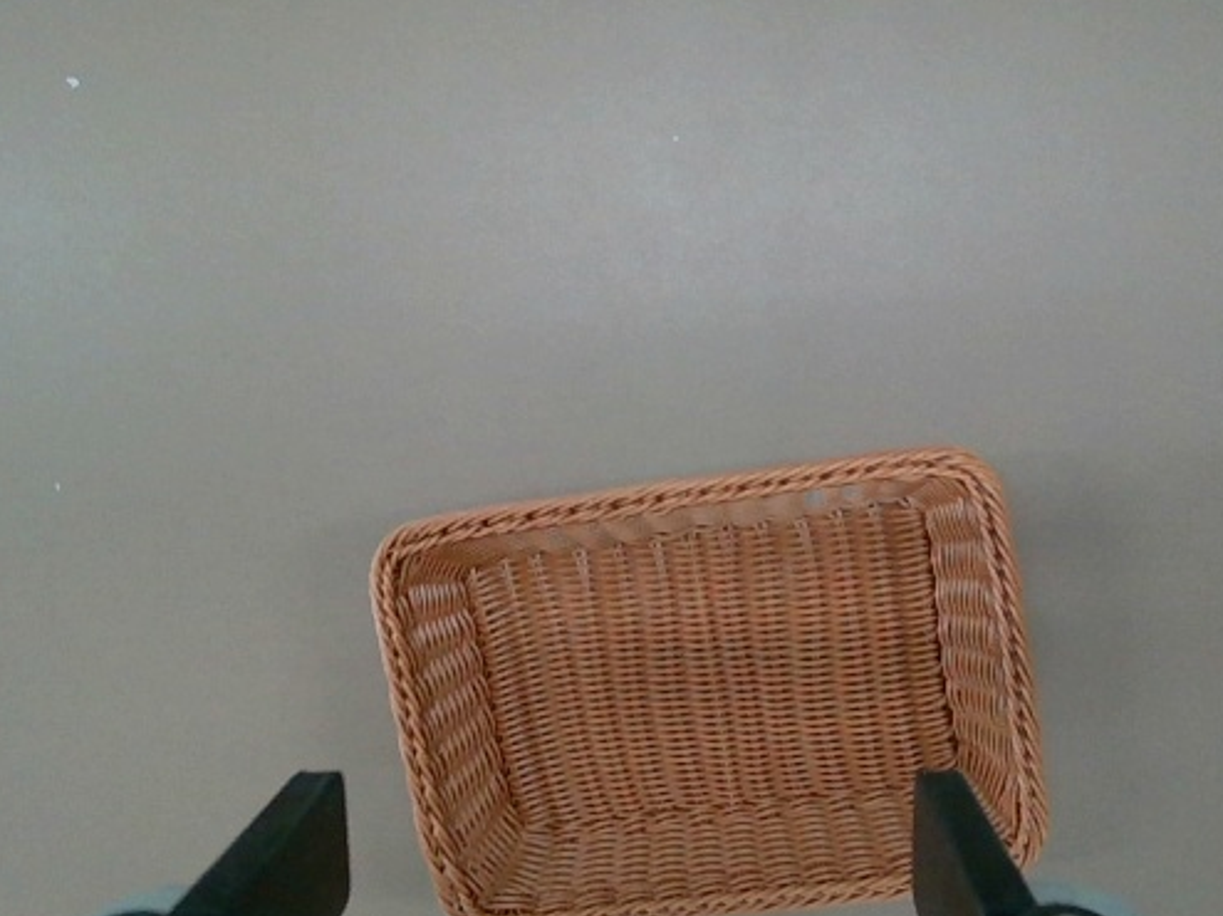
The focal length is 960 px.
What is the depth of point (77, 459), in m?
0.587
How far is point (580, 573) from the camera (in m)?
0.567
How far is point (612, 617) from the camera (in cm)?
56.9
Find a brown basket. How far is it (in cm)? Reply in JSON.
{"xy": [677, 691], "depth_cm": 57.2}
